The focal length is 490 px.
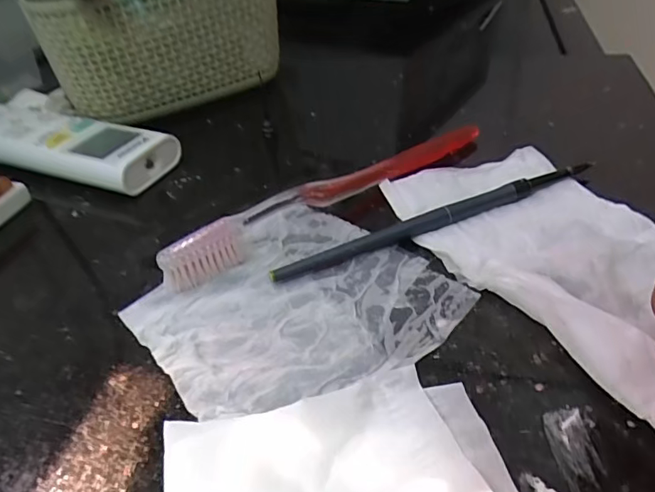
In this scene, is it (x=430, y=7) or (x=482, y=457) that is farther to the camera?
(x=430, y=7)

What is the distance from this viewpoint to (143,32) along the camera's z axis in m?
0.306

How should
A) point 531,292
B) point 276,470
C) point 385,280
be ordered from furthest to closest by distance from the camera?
point 385,280
point 531,292
point 276,470

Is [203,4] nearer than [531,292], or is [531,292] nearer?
[531,292]

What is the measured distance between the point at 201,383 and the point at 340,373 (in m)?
0.048

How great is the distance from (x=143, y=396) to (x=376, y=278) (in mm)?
98

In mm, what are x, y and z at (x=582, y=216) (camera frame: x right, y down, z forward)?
(113, -13, 218)

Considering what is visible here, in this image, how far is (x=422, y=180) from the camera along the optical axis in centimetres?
24.6

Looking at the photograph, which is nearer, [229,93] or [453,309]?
[453,309]

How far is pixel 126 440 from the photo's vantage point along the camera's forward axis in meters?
0.157

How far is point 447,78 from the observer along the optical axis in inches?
28.85

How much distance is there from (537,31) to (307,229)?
915mm

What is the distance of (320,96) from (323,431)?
0.601 meters

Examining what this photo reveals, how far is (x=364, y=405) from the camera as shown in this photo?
153 millimetres

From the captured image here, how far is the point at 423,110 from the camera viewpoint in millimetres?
778

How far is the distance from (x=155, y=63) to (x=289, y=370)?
24.1 centimetres

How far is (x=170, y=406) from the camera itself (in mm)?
166

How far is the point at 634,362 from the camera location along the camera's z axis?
0.149 metres

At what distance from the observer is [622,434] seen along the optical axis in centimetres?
14.5

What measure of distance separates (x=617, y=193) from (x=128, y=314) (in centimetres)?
23.1

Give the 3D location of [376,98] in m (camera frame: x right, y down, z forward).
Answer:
(0.070, -0.211, 0.704)

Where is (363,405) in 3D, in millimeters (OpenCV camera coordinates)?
(11, 49, 153)

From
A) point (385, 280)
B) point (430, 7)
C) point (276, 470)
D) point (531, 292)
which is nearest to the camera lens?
point (276, 470)
